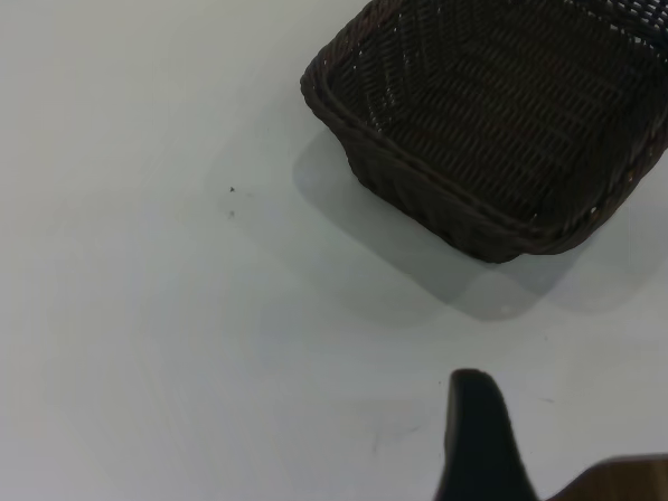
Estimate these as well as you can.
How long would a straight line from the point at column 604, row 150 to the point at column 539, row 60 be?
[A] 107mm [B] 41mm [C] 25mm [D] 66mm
A
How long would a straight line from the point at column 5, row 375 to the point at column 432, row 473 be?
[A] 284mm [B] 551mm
A
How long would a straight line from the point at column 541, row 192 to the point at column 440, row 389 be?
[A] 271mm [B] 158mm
B
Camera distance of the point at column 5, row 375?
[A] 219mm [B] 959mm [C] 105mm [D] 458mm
D
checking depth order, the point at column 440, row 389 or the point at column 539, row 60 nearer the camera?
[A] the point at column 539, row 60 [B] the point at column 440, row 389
B
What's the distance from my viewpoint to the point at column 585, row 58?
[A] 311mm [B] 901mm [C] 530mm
C
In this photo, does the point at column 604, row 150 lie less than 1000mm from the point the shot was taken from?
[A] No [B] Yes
B
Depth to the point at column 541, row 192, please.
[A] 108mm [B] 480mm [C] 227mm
B
